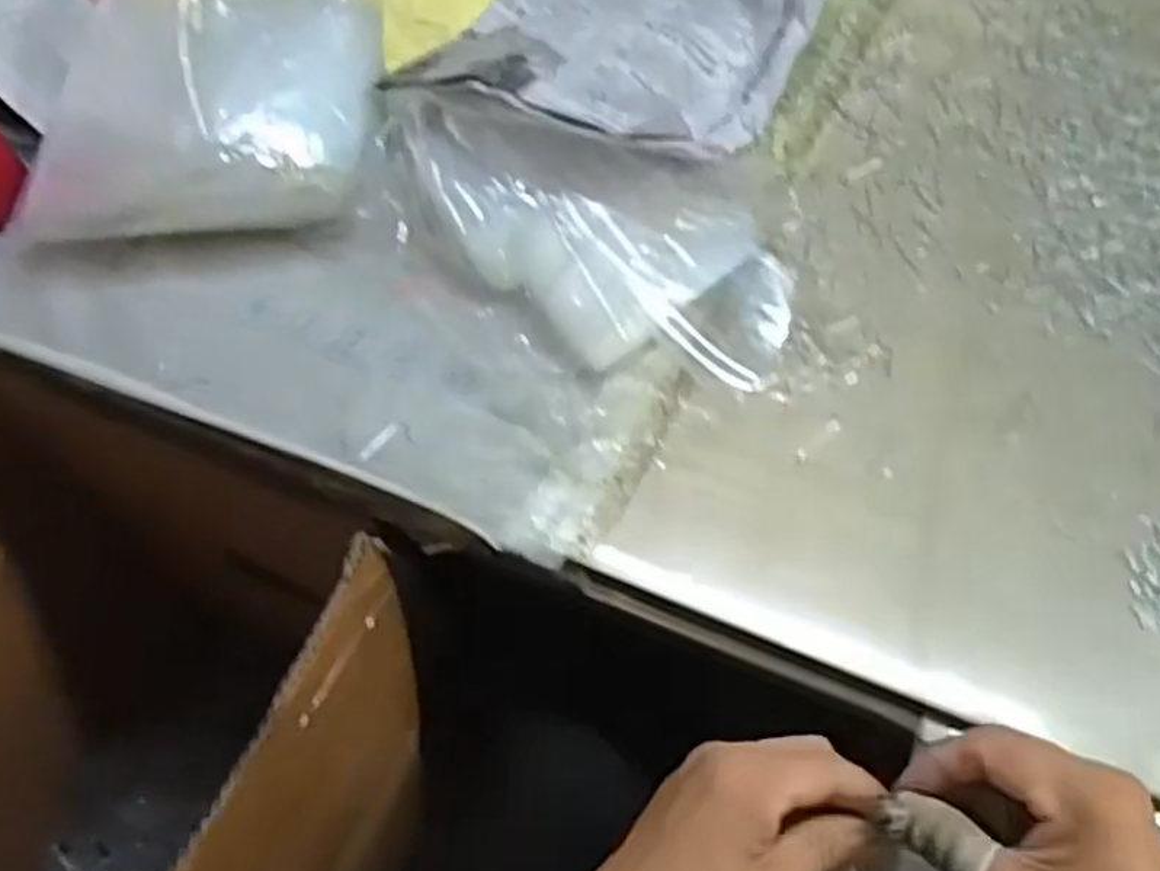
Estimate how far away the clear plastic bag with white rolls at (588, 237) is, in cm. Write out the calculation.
Edge pixels: (411, 173), (793, 286)
Actual span ≈ 21.1 cm
Span in pixels = √((793 − 411)² + (286 − 173)²) = 398 px
Focal length ≈ 960 px
Distance = focal length × actual span / span in pixels = 960 × 21.1 / 398 = 50.9 cm
